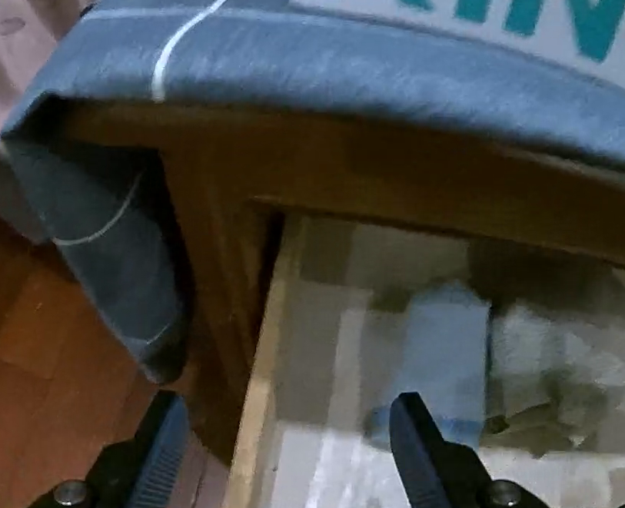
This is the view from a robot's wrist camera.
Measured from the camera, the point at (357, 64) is 9.2 cm away.
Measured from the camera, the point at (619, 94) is 10.0 cm away.
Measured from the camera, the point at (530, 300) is 28.4 cm away.
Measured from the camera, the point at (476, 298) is 27.4 cm away.
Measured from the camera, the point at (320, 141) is 12.1 cm away.
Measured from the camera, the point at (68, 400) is 52.1 cm away.
